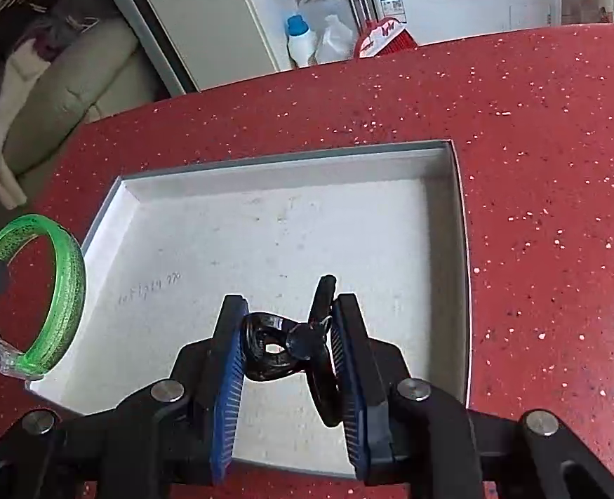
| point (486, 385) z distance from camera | 218 mm |
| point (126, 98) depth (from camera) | 1050 mm |
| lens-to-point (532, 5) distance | 1025 mm |
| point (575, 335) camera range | 213 mm |
